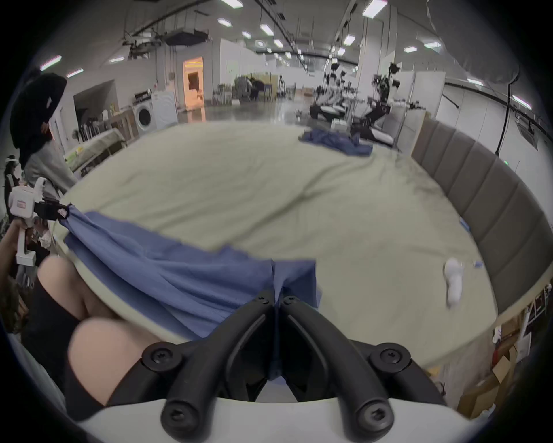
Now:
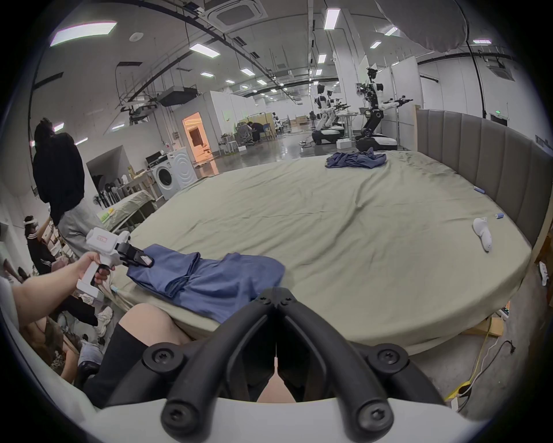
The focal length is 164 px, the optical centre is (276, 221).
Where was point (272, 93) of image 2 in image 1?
[287, 57]
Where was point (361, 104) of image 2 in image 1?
[370, 94]
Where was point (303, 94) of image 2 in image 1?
[318, 68]
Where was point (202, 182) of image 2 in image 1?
[168, 130]
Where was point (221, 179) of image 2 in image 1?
[186, 129]
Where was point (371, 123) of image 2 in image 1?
[373, 114]
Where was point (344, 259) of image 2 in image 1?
[248, 260]
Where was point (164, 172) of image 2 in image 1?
[144, 112]
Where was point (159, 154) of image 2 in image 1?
[146, 93]
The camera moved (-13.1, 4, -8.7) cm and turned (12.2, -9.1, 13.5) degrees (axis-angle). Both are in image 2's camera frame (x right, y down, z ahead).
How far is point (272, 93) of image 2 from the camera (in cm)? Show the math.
In image 1: (287, 57)
Lens distortion: too large to triangulate
Depth by eye ≈ 613.0 cm
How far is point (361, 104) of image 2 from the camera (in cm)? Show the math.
In image 1: (370, 94)
Lens distortion: too large to triangulate
Depth by eye ≈ 430.0 cm
